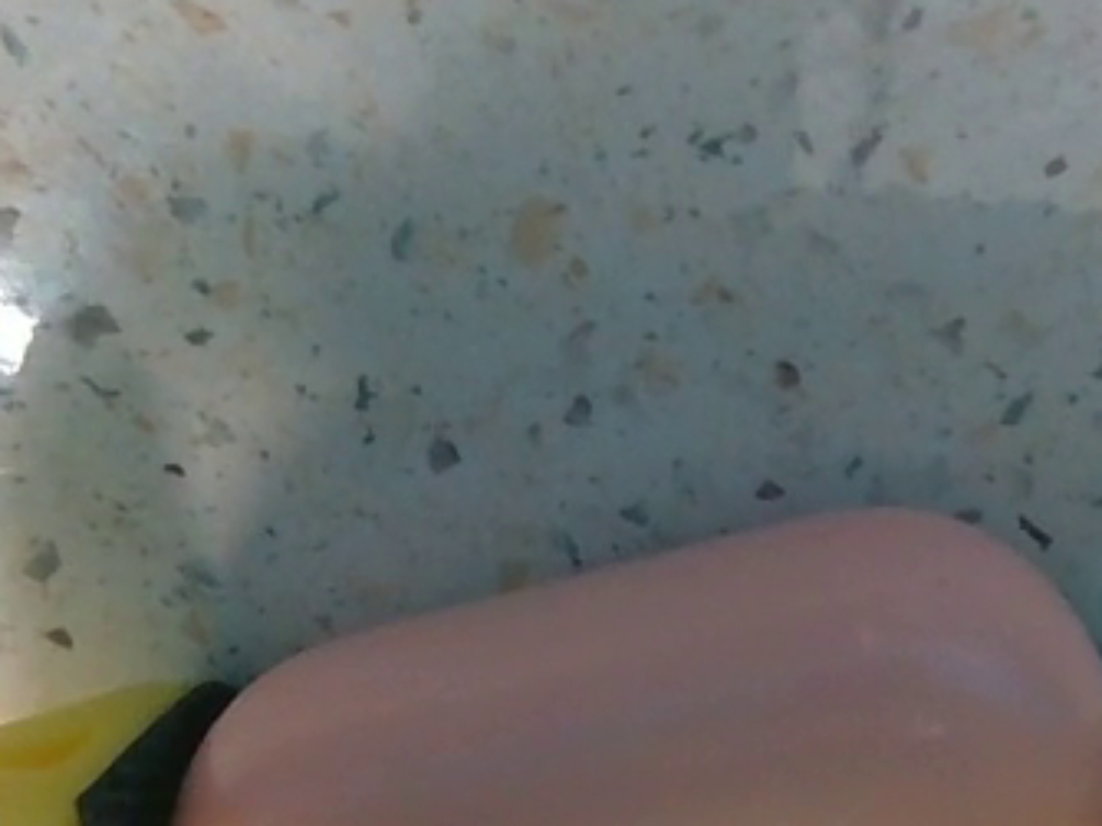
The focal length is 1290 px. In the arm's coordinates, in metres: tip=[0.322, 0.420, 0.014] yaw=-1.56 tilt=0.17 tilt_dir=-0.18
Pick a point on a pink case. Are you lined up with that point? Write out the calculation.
Pink case: pixel (646, 781)
Spot straight below the gripper: (661, 745)
Gap right in the picture ~ -0.002 m
Gap up in the picture ~ 0.010 m (measured parallel to the ground, though from here the point appears below the landing spot)
Picture right, in the arm's axes = (cos(yaw), sin(yaw)) = (cos(-1.56), sin(-1.56)) = (0.011, -1.000)
Picture up, in the arm's axes = (-sin(yaw), cos(yaw)) = (1.000, 0.011)
Move = gap right * picture right + gap up * picture up = -0.002 * (0.011, -1.000) + 0.010 * (1.000, 0.011) = (0.010, 0.002) m
Target = tip + move = (0.322, 0.420) + (0.010, 0.002) = (0.332, 0.422) m
Distance to move = sqrt(0.010**2 + 0.002**2) = 0.010 m
Lined up (within 0.02 m)? 0.010 < 0.02, so yes
